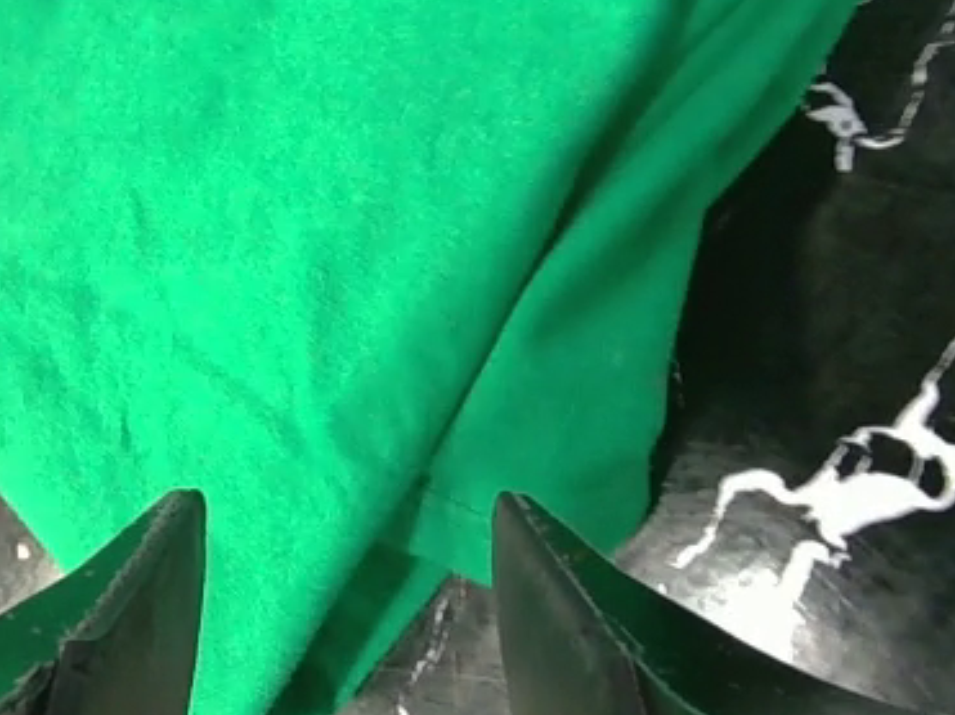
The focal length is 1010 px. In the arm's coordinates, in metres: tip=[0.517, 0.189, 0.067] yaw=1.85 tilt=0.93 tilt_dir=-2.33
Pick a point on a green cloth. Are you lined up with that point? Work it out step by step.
Green cloth: at (292, 109)
Where the gripper would land, going straight down: (425, 486)
Error right in the image ≈ -0.029 m
Error up in the image ≈ 0.065 m
Image right, in the arm's axes = (cos(yaw), sin(yaw)) = (cos(1.85), sin(1.85)) = (-0.276, 0.961)
Image up, in the arm's axes = (-sin(yaw), cos(yaw)) = (-0.961, -0.276)
Move = error right · image right + error up · image up = -0.029 · (-0.276, 0.961) + 0.065 · (-0.961, -0.276) = (-0.054, -0.046) m
Target = tip + move = (0.517, 0.189) + (-0.054, -0.046) = (0.463, 0.143) m
Length of the move = √((-0.054)² + (-0.046)²) = 0.071 m
Lined up (within 0.02 m)? 0.071 ≥ 0.02, so no
